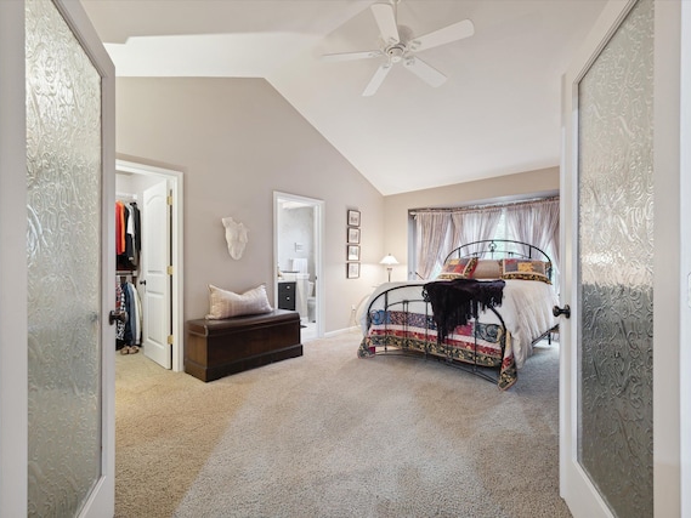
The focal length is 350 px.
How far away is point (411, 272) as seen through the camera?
6008 millimetres

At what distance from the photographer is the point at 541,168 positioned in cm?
458

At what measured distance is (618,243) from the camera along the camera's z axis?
1161mm

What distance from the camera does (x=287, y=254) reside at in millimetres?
7059

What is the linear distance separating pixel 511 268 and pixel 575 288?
11.2 ft

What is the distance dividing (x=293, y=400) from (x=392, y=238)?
3945 mm

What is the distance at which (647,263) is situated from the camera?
3.24 feet

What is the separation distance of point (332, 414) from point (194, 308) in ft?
6.13

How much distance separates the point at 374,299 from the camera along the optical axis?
3857 mm

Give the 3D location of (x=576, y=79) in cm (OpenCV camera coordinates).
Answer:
(95, -74, 146)

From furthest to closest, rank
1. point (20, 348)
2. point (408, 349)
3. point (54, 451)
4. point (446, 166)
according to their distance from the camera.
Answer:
point (446, 166), point (408, 349), point (54, 451), point (20, 348)

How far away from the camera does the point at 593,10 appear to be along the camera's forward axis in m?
2.55

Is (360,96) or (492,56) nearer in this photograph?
(492,56)

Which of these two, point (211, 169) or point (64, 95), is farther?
point (211, 169)

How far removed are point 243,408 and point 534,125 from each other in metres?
4.04

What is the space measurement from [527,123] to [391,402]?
328 cm

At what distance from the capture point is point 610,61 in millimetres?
1228

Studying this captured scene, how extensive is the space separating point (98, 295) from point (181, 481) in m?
1.03

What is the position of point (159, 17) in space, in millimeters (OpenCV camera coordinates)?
(-1133, -1470, 2093)

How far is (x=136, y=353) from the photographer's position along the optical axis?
403cm

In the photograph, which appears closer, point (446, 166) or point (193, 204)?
point (193, 204)

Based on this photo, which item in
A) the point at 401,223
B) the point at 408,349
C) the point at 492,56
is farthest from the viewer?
the point at 401,223

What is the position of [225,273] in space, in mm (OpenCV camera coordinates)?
(-1310, 160, 3750)
